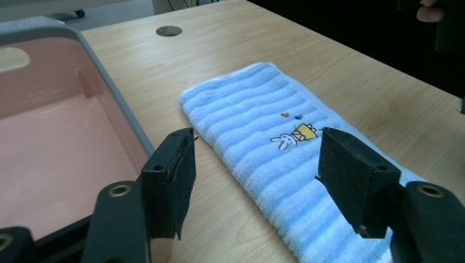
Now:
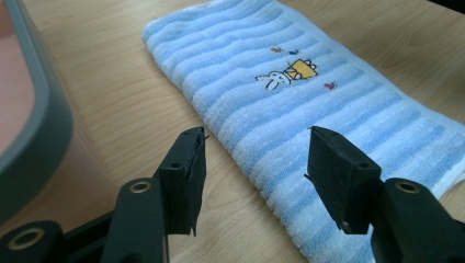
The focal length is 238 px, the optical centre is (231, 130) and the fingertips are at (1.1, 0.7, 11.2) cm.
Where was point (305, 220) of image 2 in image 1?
[312, 253]
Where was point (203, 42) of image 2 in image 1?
[228, 107]
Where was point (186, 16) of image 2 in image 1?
[214, 85]
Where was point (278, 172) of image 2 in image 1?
[291, 216]
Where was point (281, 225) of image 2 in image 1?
[294, 256]
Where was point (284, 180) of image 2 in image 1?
[296, 222]
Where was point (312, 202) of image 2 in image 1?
[316, 239]
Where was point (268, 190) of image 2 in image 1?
[284, 229]
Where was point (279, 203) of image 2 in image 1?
[292, 239]
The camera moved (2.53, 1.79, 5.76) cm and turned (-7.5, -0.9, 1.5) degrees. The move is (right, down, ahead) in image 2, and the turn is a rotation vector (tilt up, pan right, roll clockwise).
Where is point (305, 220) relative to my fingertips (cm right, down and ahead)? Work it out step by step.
In image 1: (312, 253)
Lens distortion: small
Corrected for the turn = (312, 253) rotated by (7.5, 0.9, -1.5) degrees = (314, 214)
Parallax in x = 314 − 305 = 9 px, too small to triangulate
Depth ≈ 13.2 cm
Right of the camera = (x − centre x) × depth ÷ focal length = (305 − 231) × 13.2 ÷ 238 = 4.1 cm
Down from the camera = (y − centre y) × depth ÷ focal length = (220 − 130) × 13.2 ÷ 238 = 5.0 cm
From the fingertips = (right, down, depth) − fingertips = (4.1, 5.0, 13.2) − (1.1, 0.7, 11.2) = (3.0, 4.3, 2.0) cm
If I closed now, would that point be between the fingertips? no
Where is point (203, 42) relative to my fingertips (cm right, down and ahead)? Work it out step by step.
In image 1: (228, 107)
Lens distortion: small
Corrected for the turn = (228, 107) rotated by (7.5, 0.9, -1.5) degrees = (231, 75)
Parallax in y = 75 − 42 = 33 px
Pixels from centre = 75 − 130 = -55 px
Depth = (focal length × move down − pixels from centre × move ahead) ÷ parallax = (238 × 1.79 − (-55) × 5.76) ÷ 33 = (426.02 − (-316.8)) ÷ 33 = 742.82 ÷ 33 = 22.5 cm
Right of the camera = (x − centre x) × depth ÷ focal length = (203 − 231) × 22.5 ÷ 238 = -2.6 cm
Down from the camera = (y − centre y) × depth ÷ focal length = (42 − 130) × 22.5 ÷ 238 = -8.3 cm
From the fingertips = (right, down, depth) − fingertips = (-2.6, -8.3, 22.5) − (1.1, 0.7, 11.2) = (-3.7, -9.0, 11.3) cm
If I closed now, would that point be between the fingertips? no
